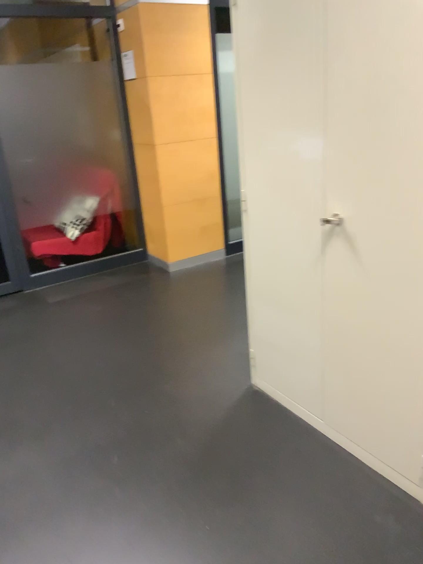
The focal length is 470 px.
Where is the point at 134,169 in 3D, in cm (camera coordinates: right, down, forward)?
(-68, -95, 421)

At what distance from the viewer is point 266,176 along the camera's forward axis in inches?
75.2

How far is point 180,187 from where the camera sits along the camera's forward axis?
4.00m

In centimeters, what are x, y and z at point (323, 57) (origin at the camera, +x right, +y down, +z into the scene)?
(36, -70, 151)

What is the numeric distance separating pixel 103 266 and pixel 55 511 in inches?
106

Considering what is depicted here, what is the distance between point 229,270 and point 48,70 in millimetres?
2143

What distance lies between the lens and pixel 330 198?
5.40 ft

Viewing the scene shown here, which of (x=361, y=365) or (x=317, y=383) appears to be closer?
(x=361, y=365)

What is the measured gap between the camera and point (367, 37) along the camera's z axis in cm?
136

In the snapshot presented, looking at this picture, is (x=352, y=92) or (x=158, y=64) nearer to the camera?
(x=352, y=92)

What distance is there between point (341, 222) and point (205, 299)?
77.0 inches

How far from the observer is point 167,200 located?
13.0 feet

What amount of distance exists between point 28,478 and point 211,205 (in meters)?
2.88

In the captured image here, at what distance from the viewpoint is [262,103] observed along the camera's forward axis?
71.6 inches

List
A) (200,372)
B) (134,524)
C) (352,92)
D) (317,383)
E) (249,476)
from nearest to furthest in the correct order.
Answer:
(352,92)
(134,524)
(249,476)
(317,383)
(200,372)

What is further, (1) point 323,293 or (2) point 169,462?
(2) point 169,462

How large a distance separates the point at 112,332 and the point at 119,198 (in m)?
1.64

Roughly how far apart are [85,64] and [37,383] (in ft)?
8.69

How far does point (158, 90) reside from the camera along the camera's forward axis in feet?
12.0

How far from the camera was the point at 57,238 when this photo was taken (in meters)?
4.07

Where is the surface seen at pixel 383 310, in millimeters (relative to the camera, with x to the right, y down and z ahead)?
(577, 116, 1572)

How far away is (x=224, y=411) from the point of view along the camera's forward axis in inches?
87.4

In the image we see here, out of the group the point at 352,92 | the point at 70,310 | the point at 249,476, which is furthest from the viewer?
the point at 70,310
